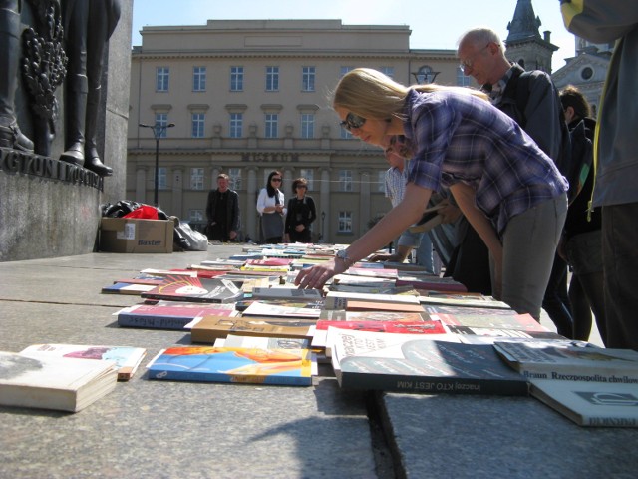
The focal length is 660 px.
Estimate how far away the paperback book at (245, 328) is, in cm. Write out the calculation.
Endpoints: (190, 330), (310, 329)
Real span ≈ 36.3 cm
Span in pixels = √((310 - 190)² + (330 - 329)²) = 120 px
Depth = focal length × real span / span in pixels = 660 × 36.3 / 120 = 199.6 cm
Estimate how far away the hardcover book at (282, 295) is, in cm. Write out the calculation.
Endpoints: (252, 293), (321, 294)
Real span ≈ 29.3 cm
Span in pixels = √((321 - 252)² + (294 - 293)²) = 69 px
Depth = focal length × real span / span in pixels = 660 × 29.3 / 69 = 280.3 cm
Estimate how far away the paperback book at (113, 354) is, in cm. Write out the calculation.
Endpoints: (20, 352), (144, 357)
Real span ≈ 32.2 cm
Span in pixels = √((144 - 20)² + (357 - 352)²) = 124 px
Depth = focal length × real span / span in pixels = 660 × 32.2 / 124 = 171.4 cm
